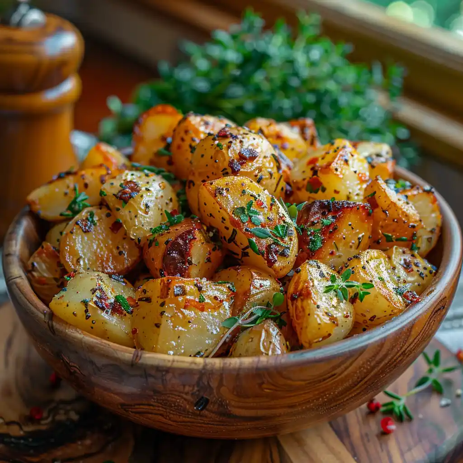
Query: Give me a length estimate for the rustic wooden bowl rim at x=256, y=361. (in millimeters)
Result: It's about 216 mm long.
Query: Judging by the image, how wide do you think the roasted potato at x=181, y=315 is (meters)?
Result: 0.040 m, roughly.
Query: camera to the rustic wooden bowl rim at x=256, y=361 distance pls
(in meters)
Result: About 0.424 m from the camera.
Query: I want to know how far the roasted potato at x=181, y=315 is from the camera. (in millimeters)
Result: 442 mm, roughly.
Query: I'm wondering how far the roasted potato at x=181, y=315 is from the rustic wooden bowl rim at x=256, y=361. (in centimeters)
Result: Looks like 4.6 cm.
